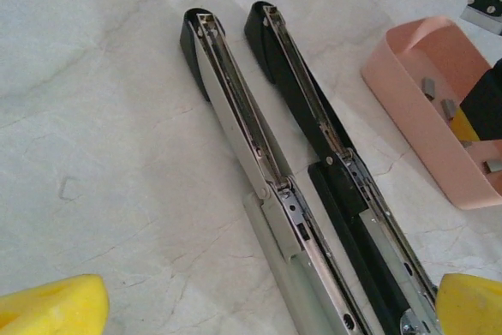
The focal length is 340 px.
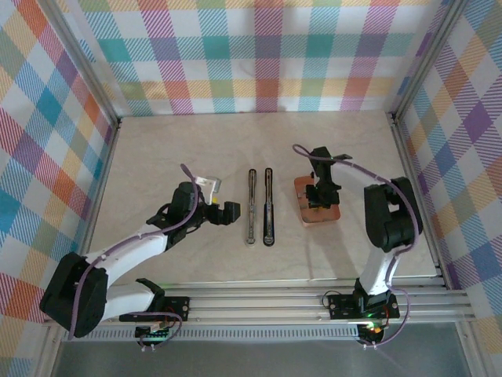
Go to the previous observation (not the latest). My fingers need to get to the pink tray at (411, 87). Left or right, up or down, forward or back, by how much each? 4.7 inches right, then 0.3 inches up, then 8.4 inches forward.
